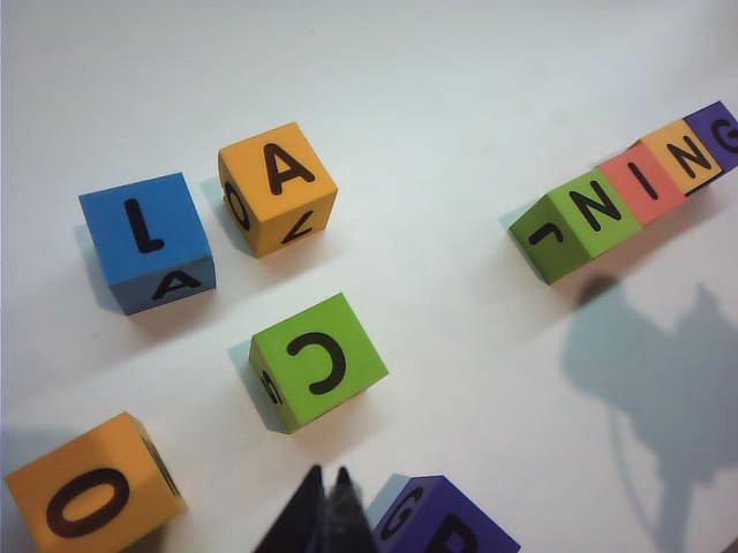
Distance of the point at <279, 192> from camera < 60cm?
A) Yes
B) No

A

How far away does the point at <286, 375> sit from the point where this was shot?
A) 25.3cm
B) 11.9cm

A

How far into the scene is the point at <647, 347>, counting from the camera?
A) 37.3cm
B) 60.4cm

A

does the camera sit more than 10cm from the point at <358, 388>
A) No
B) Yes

B

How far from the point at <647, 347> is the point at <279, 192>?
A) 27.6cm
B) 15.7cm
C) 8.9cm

A

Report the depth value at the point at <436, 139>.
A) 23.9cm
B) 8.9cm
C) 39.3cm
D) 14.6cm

C

